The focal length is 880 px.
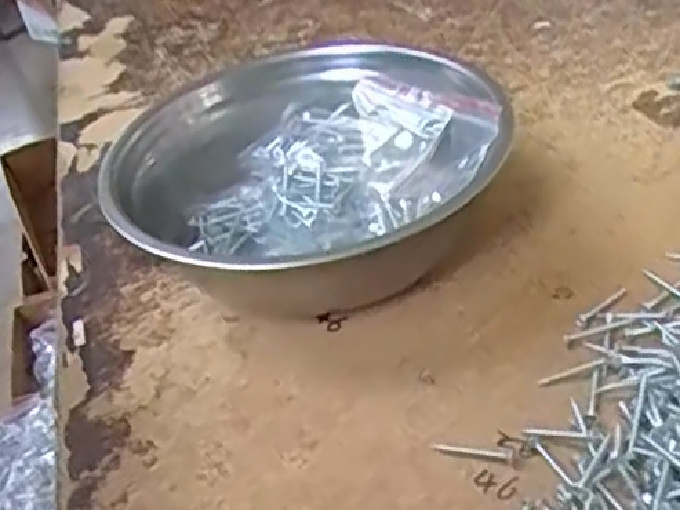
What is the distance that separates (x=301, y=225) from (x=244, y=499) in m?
0.15

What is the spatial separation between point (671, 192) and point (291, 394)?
0.776 feet

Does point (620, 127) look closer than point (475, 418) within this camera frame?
No

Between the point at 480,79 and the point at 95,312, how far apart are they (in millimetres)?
234

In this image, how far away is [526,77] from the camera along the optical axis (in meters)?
0.59

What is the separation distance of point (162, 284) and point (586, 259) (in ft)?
0.73

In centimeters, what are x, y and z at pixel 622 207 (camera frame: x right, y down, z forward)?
(15.2, -2.6, 46.8)

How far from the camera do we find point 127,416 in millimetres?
401

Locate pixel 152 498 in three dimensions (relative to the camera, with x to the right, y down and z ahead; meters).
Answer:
(-0.077, 0.100, 0.363)

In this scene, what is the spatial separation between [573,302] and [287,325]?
139 millimetres

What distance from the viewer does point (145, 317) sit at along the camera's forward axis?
454mm

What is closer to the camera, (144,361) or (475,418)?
(475,418)

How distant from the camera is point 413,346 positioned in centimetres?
40.8

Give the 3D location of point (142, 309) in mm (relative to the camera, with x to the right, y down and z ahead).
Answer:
(-102, 28, 460)

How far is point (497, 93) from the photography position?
45.8 cm

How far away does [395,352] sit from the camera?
1.331 ft

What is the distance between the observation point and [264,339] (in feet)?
1.41

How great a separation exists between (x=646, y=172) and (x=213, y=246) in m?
0.24

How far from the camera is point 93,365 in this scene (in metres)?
0.43

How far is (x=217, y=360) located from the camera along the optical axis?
42.5 cm

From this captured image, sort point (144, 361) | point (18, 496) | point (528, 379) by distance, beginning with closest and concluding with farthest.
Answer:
point (528, 379)
point (144, 361)
point (18, 496)

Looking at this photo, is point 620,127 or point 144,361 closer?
point 144,361

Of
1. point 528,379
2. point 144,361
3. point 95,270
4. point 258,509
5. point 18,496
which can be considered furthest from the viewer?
point 18,496
